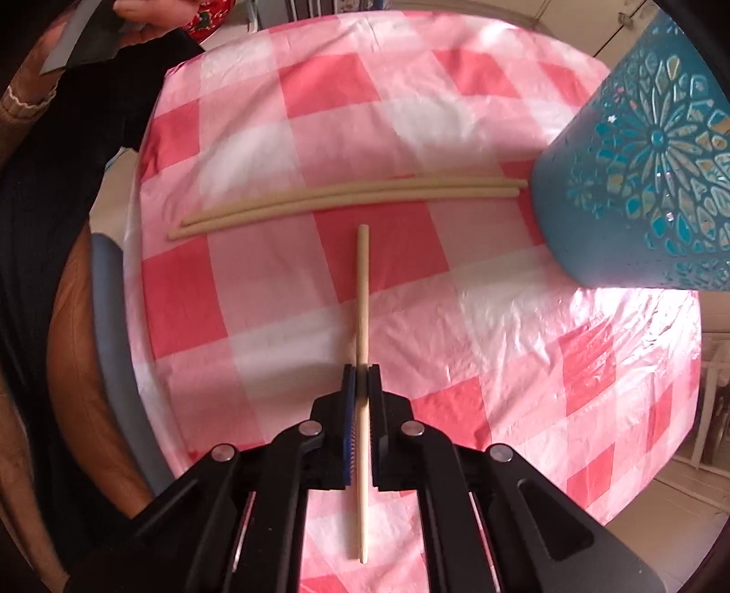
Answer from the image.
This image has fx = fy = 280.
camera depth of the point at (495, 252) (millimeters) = 135
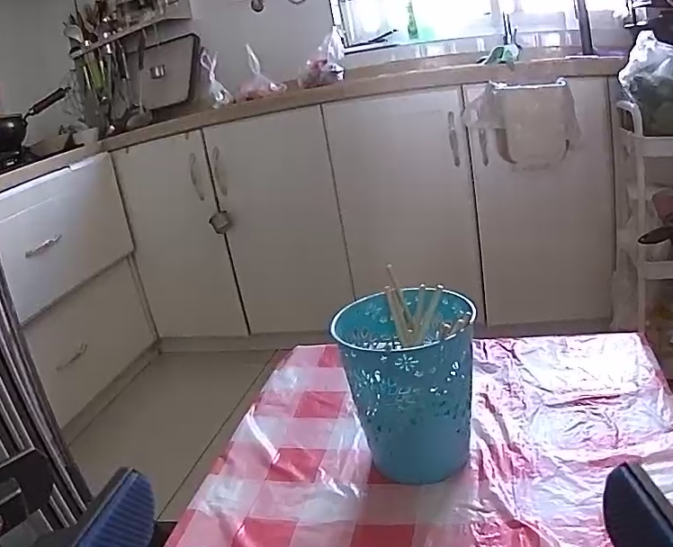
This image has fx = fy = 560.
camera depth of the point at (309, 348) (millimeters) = 798
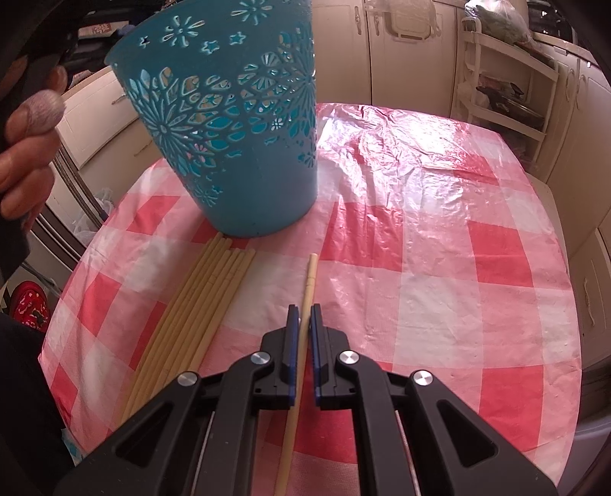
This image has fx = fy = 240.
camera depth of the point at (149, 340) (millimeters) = 129
